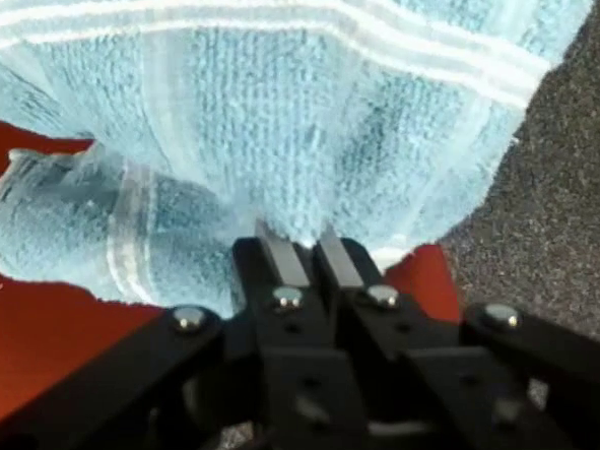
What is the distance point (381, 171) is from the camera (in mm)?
174

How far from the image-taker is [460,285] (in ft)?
4.267

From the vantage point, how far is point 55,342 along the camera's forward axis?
61.0cm

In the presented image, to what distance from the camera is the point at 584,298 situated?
4.556ft

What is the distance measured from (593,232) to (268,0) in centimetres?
126.7

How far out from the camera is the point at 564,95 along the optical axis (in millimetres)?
1178

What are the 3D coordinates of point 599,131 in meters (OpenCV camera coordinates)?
(0.467, -0.153, 1.228)

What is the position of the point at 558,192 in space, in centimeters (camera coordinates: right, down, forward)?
(41.7, -5.8, 126.3)

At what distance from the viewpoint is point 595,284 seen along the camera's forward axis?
1.382 m

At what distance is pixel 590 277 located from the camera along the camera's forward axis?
1.371 m

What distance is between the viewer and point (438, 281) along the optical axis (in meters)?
0.290

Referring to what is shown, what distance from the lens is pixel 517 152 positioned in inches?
47.32

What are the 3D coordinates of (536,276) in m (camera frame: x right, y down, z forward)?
(0.401, 0.087, 1.336)
